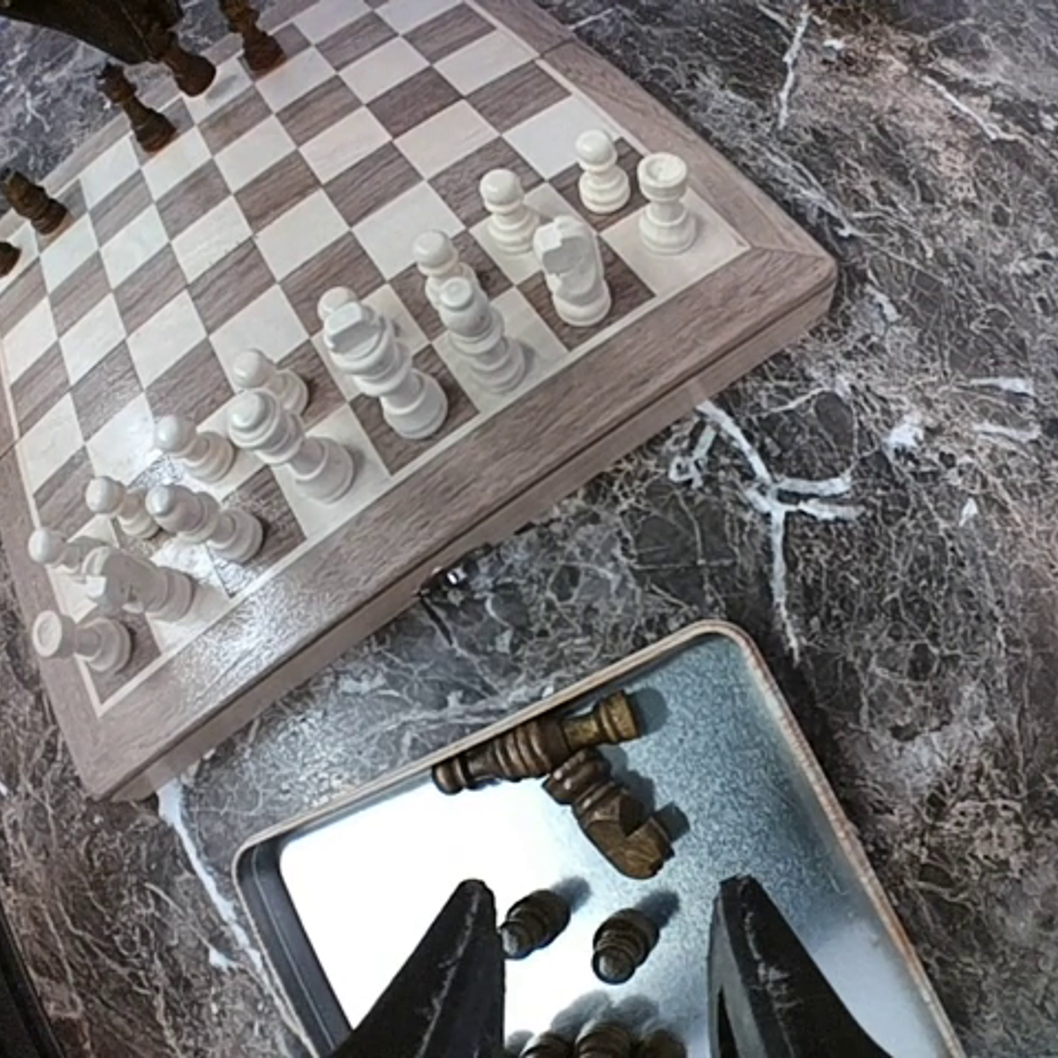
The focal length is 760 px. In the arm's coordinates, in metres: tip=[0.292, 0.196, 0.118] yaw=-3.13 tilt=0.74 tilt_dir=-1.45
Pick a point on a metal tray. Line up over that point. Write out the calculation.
Metal tray: pixel (347, 882)
Spot straight below the gripper: (643, 837)
Error right in the image: about -0.089 m
Error up in the image: about -0.020 m
Image right, in the arm's axes = (cos(yaw), sin(yaw)) = (cos(-3.13), sin(-3.13)) = (-1.000, -0.012)
Image up, in the arm's axes = (-sin(yaw), cos(yaw)) = (0.012, -1.000)
Move = error right * image right + error up * image up = -0.089 * (-1.000, -0.012) + (-0.020) * (0.012, -1.000) = (0.089, 0.021) m
Target = tip + move = (0.292, 0.196) + (0.089, 0.021) = (0.381, 0.217) m
Length of the move = sqrt(0.089^2 + 0.021^2) = 0.091 m
Already lined up (within 0.02 m)? 0.091 >= 0.02, so no
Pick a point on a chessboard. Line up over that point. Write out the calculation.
Chessboard: pixel (298, 186)
Spot straight below the gripper: (643, 837)
Error right in the image: about -0.121 m
Error up in the image: about 0.214 m
Image right, in the arm's axes = (cos(yaw), sin(yaw)) = (cos(-3.13), sin(-3.13)) = (-1.000, -0.012)
Image up, in the arm's axes = (-sin(yaw), cos(yaw)) = (0.012, -1.000)
Move = error right * image right + error up * image up = -0.121 * (-1.000, -0.012) + 0.214 * (0.012, -1.000) = (0.124, -0.213) m
Target = tip + move = (0.292, 0.196) + (0.124, -0.213) = (0.416, -0.017) m
Length of the move = sqrt(0.124^2 + (-0.213)^2) = 0.246 m
Already lined up (within 0.02 m)? 0.246 >= 0.02, so no
